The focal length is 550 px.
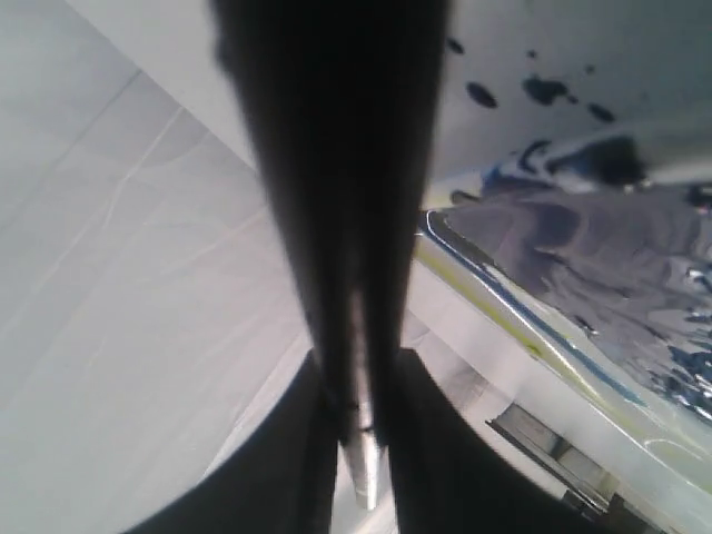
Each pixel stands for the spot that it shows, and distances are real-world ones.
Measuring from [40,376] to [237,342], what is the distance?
0.216m

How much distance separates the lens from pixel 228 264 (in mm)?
636

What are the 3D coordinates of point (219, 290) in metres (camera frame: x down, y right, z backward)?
(0.057, -0.158, -0.642)

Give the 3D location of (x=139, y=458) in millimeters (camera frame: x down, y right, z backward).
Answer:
(258, -256, -658)

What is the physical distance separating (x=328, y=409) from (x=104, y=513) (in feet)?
2.282

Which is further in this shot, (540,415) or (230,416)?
(540,415)

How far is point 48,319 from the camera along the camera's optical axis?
0.528 m

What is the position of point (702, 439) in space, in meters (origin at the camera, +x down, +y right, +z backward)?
(0.072, 0.127, -0.201)

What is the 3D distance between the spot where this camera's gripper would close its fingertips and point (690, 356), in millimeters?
75

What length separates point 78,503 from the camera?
0.627 meters

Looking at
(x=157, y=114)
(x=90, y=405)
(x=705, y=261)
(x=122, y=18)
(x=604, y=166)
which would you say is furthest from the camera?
(x=90, y=405)

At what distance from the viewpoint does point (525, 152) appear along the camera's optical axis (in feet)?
0.257

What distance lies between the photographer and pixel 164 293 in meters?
0.596

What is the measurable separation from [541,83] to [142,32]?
0.288 meters

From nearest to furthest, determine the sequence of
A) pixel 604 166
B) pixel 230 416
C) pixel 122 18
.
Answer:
pixel 604 166 < pixel 122 18 < pixel 230 416

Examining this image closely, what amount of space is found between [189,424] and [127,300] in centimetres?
20.4

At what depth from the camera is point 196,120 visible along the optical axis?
1.795ft

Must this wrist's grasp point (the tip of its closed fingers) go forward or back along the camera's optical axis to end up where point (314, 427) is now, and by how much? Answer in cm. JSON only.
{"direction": "back", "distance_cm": 3.5}

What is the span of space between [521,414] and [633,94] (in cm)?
102.2

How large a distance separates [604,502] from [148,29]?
96.1cm

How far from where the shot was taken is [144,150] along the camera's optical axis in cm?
52.6

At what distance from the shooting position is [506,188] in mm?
88

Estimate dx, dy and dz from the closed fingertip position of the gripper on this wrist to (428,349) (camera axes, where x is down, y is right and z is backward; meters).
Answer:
(0.158, 0.130, -0.847)

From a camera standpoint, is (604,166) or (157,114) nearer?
(604,166)

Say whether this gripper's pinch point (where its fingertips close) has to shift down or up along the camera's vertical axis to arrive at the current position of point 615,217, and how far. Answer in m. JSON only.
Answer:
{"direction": "up", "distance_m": 0.036}

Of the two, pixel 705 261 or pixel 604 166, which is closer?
pixel 604 166

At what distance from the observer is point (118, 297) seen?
56.5 cm
